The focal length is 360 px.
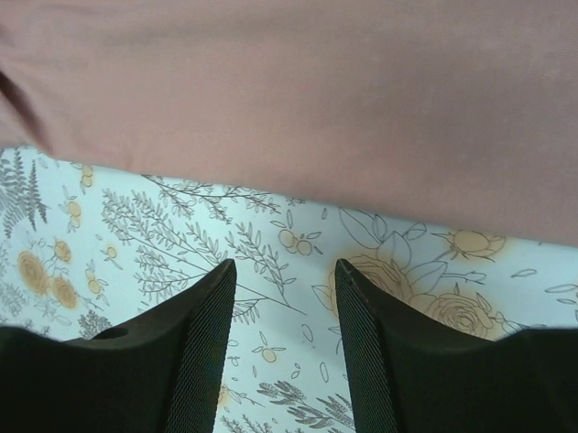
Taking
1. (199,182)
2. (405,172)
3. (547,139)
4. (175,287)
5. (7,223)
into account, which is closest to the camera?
(547,139)

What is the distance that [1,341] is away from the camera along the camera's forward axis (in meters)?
0.033

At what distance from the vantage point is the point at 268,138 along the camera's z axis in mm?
175

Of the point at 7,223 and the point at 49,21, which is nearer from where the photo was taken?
the point at 49,21

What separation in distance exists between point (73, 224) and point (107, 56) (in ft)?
0.411

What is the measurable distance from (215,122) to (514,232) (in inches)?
5.69

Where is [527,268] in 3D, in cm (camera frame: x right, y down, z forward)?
(9.4, 2.1, 14.1)

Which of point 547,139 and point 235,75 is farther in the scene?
point 235,75

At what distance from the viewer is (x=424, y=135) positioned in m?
0.145

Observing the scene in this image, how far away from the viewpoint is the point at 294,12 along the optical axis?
15.3 cm

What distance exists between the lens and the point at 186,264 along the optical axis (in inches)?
8.73

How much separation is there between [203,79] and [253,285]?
113 millimetres

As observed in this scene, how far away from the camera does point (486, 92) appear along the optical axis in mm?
132

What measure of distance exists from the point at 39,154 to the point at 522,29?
0.963 ft

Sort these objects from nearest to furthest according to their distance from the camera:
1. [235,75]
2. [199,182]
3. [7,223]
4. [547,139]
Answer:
[547,139]
[235,75]
[199,182]
[7,223]

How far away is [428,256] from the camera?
157mm

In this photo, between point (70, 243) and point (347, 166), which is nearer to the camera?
point (347, 166)

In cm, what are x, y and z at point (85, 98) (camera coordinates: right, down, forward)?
(-12.4, -7.2, 21.8)

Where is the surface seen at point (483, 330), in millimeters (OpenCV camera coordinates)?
(84, 50, 155)

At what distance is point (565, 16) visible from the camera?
0.384 feet

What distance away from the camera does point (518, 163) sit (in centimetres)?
13.3

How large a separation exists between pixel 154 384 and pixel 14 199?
305mm

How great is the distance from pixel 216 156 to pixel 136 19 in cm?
8.4
